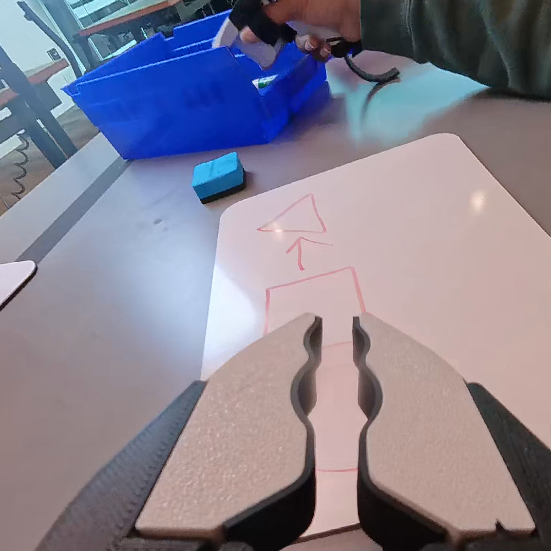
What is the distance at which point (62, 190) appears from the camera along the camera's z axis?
0.66 m

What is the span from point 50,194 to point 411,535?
27.98 inches

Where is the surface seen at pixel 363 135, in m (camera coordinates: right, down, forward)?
(0.099, -0.142, 0.435)

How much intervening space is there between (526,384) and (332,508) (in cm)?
10.6

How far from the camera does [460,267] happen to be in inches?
9.22

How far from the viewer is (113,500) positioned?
6.7cm

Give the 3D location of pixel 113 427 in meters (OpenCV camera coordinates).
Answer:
(-0.096, 0.095, 0.246)

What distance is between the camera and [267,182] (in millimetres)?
430

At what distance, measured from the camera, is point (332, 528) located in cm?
14.7

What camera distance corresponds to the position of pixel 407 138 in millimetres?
393

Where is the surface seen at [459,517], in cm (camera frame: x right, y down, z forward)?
(3.0, 4.0, 5.5)

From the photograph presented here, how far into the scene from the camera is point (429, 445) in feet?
0.23

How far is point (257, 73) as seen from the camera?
26.62 inches

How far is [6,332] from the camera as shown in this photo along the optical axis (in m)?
0.39

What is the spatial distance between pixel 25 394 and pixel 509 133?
0.43 meters
